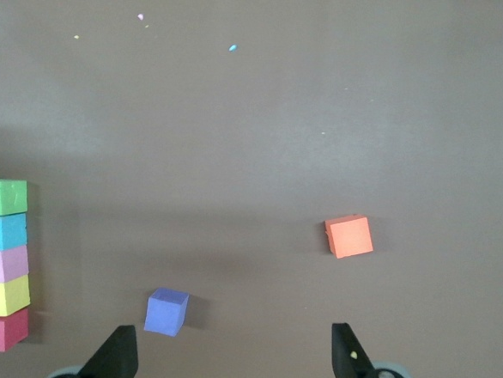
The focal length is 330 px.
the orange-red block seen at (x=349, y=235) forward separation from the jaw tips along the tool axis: 38.6 centimetres
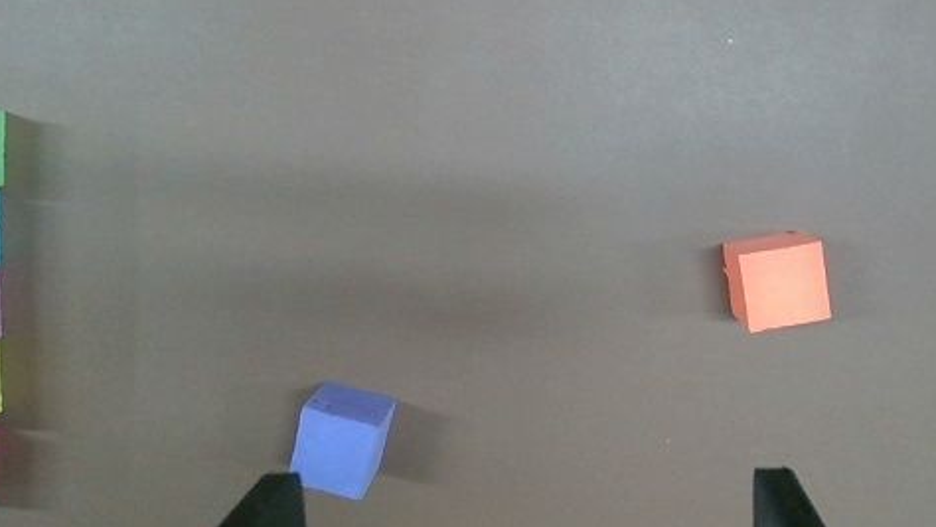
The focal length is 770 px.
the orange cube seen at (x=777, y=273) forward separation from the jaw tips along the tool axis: 38.5 centimetres
